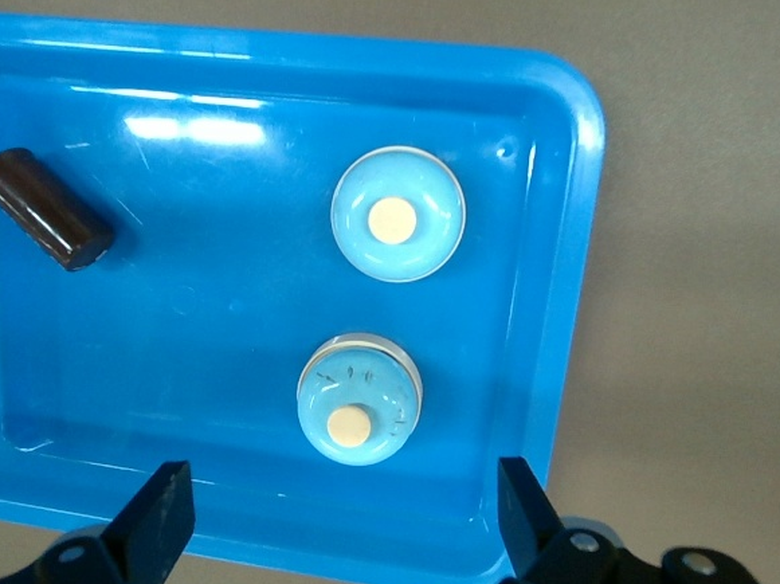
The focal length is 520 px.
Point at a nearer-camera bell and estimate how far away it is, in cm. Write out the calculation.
Location: (399, 214)
Endpoints: (350, 166), (446, 262)
Size in the image = √((446 − 350)² + (262 − 166)²) = 136 px
Actual size ≈ 6.0 cm
Depth = focal length × actual size ÷ size in the image = 520 × 6.0 ÷ 136 = 22.9 cm
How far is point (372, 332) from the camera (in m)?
0.271
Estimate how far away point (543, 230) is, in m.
0.234
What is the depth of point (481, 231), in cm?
25.4
